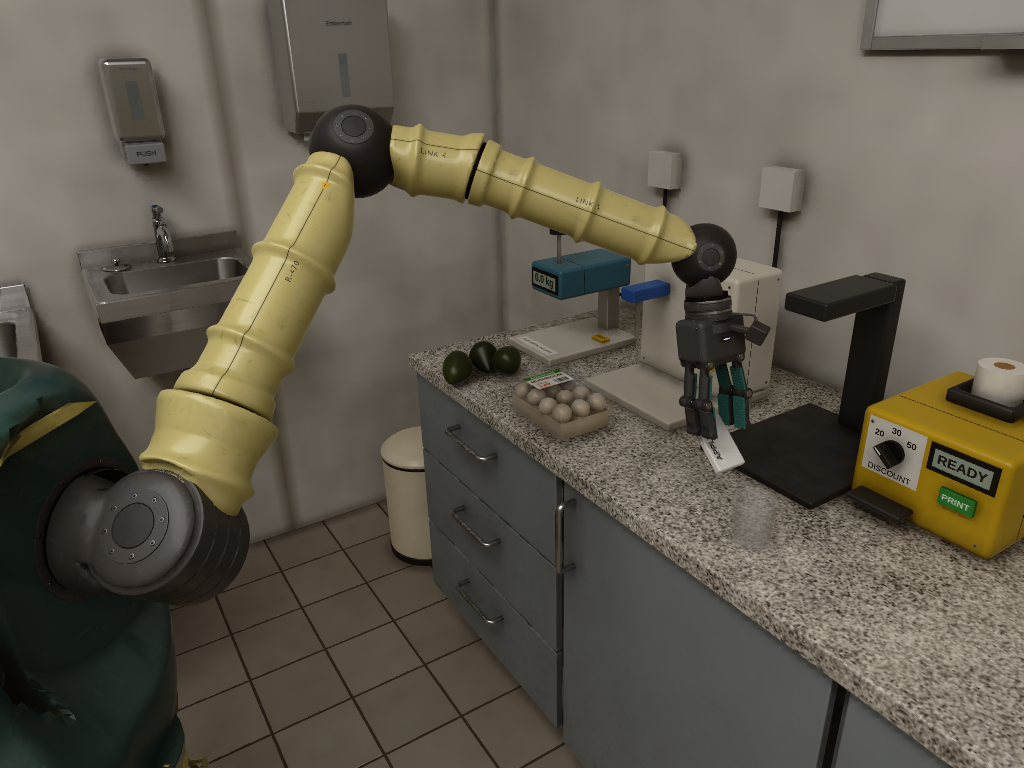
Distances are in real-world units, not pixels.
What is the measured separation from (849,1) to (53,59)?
1744 mm

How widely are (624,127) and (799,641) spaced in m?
1.407

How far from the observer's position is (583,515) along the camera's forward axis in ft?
4.390

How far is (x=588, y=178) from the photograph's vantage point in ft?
6.981

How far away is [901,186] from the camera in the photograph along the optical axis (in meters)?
1.370

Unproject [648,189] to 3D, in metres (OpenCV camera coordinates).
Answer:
(0.347, -0.494, 1.932)

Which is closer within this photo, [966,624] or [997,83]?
[966,624]

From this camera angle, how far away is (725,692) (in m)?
1.115

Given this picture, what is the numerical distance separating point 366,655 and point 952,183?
1.720 m

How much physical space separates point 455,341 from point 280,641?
1119mm

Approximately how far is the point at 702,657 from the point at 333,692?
3.685 feet

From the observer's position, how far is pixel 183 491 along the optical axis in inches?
30.11

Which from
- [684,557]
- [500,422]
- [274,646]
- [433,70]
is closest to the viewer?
[684,557]

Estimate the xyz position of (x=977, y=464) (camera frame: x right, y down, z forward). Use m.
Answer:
(0.629, 0.109, 1.027)

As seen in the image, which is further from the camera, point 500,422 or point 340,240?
point 500,422

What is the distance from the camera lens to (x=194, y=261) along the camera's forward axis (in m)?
2.015

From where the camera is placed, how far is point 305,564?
2.389m

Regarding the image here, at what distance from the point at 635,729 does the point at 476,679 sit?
67.0 centimetres

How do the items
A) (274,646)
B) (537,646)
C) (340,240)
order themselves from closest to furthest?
(340,240) → (537,646) → (274,646)

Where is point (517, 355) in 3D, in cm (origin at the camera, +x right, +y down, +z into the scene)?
(1.2, -6.3, 167.6)

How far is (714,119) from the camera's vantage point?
5.570 feet

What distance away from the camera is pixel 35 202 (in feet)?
6.128

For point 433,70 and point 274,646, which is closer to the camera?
point 274,646
